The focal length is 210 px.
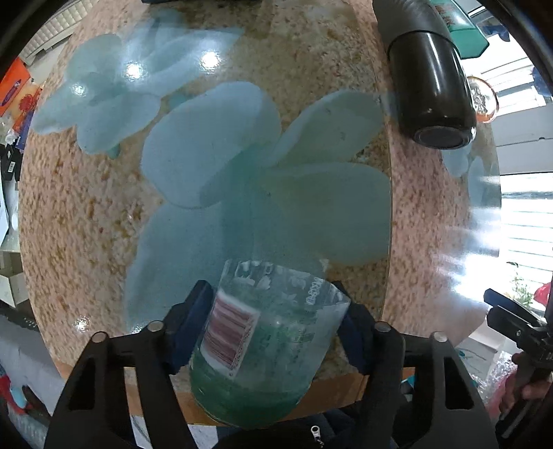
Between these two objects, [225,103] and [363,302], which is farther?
[363,302]

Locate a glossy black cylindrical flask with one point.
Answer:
(431,86)

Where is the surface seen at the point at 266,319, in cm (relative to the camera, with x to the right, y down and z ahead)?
(-0.2, 3.4, 7.6)

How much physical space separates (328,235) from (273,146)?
63 millimetres

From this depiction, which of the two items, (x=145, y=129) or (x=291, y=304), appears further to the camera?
(x=145, y=129)

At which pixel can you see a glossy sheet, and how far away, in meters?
(104, 214), 0.100 meters

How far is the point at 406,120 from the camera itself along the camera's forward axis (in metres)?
0.12

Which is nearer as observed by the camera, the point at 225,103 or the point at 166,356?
the point at 166,356

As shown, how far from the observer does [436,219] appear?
0.15m

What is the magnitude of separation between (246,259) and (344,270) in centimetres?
6.4

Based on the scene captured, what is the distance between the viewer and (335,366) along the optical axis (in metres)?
0.14

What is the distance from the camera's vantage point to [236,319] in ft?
0.26

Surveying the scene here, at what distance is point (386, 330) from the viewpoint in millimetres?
70

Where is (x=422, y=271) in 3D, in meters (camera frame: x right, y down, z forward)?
(0.133, 0.037, 0.151)

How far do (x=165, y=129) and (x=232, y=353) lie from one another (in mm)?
124

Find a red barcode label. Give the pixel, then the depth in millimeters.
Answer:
[229, 333], 80 millimeters

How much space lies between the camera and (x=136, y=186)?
4.09 inches

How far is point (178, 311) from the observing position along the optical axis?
3.24 inches

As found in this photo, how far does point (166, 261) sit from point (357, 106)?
16.5cm

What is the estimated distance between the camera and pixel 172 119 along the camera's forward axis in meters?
0.10
